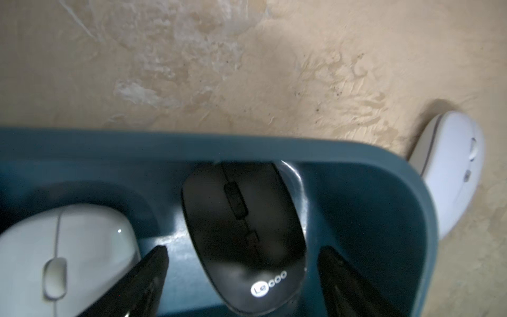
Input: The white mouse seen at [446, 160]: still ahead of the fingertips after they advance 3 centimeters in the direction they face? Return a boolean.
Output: true
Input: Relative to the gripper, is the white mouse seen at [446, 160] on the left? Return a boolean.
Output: false
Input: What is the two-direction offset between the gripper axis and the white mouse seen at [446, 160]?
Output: right 14.7 centimeters, then up 2.5 centimeters
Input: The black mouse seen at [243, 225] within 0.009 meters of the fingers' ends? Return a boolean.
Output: false
